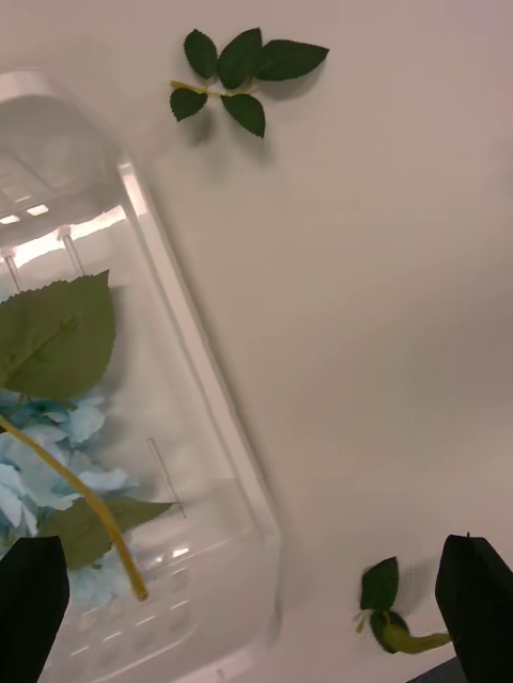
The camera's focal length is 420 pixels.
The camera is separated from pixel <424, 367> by 0.389 meters.
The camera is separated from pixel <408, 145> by 0.383 meters.
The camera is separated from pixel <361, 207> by 0.378 meters.
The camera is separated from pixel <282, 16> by 0.364 meters.
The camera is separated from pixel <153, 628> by 0.288 meters.
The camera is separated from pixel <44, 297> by 0.299 meters.
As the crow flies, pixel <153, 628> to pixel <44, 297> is 0.246 meters.
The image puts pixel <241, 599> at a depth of 0.285 meters.
